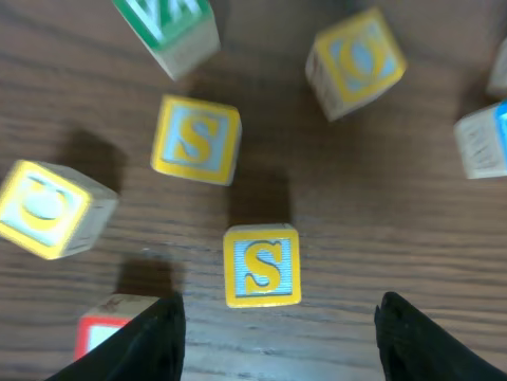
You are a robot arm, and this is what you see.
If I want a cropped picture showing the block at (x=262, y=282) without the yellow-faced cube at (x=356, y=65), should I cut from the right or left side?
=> right
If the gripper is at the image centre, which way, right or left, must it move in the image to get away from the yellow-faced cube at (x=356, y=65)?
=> left
